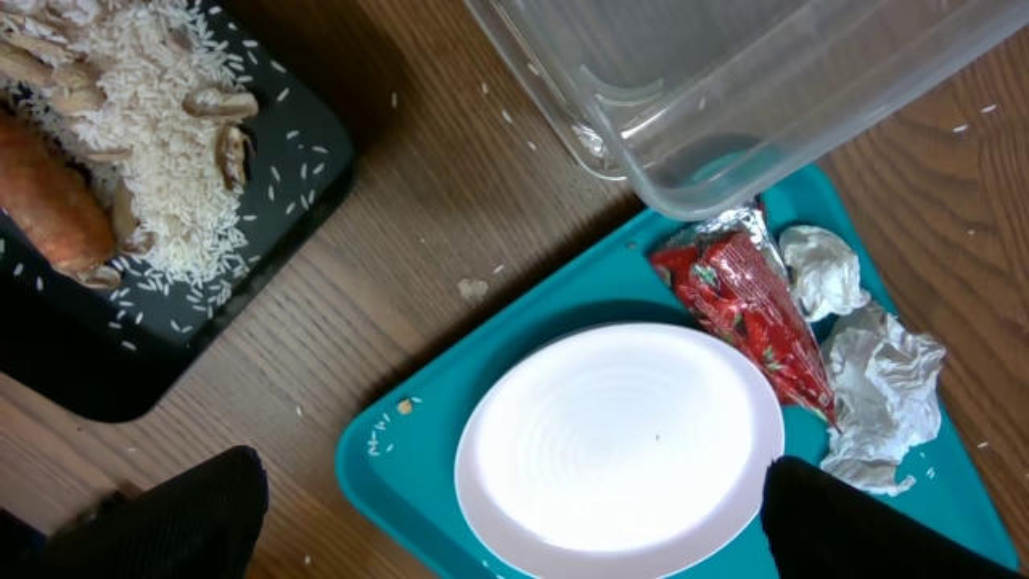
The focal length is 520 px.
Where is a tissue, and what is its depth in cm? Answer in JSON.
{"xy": [820, 258], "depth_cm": 24.8}
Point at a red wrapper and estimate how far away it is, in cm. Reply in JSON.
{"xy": [719, 275], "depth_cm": 24.5}
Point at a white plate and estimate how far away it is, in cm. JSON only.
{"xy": [623, 439], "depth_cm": 30.5}
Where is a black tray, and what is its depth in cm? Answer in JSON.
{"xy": [66, 356], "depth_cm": 24.9}
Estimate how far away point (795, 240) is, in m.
0.255
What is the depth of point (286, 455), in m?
0.303
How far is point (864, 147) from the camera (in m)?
0.257
